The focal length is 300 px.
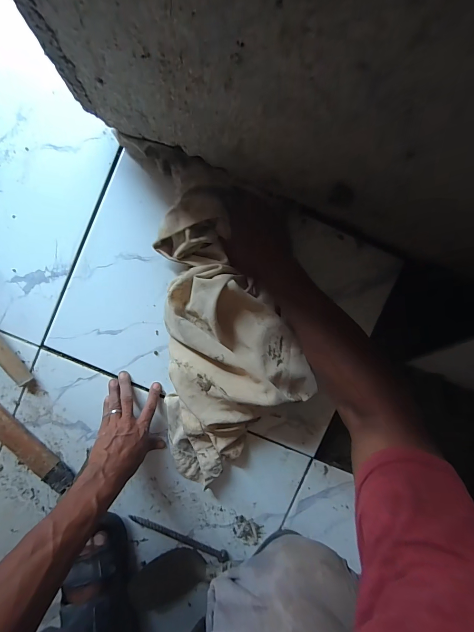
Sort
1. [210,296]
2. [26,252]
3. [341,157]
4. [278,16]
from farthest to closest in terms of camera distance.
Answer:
1. [26,252]
2. [210,296]
3. [341,157]
4. [278,16]

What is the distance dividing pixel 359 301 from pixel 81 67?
49.6 cm

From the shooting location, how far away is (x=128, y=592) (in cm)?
44.7

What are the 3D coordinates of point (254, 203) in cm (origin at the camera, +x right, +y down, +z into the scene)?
(2.3, -16.0, 45.3)

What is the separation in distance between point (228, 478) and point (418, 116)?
0.528 meters

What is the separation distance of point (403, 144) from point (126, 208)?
38.3 cm

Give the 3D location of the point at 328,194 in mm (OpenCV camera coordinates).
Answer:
(118, -157, 417)

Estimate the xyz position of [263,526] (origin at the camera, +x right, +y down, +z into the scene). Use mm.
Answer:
(46, 376, 506)

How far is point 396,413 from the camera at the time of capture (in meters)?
0.300

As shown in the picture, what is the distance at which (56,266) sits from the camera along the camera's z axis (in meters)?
0.472

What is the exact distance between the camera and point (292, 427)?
51.4 cm

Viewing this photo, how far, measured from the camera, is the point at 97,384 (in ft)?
1.564

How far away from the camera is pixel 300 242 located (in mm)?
495

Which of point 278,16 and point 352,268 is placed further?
point 352,268

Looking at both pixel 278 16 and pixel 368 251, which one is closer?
pixel 278 16

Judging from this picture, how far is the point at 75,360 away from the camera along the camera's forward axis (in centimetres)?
47.6

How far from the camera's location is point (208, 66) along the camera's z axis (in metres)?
0.288

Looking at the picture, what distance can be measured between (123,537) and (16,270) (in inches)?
18.64

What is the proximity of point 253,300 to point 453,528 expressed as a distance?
31.1cm

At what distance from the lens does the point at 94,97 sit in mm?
394

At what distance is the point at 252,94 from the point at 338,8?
10.4 centimetres

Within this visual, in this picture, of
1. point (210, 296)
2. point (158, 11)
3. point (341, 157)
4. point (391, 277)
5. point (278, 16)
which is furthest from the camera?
point (391, 277)
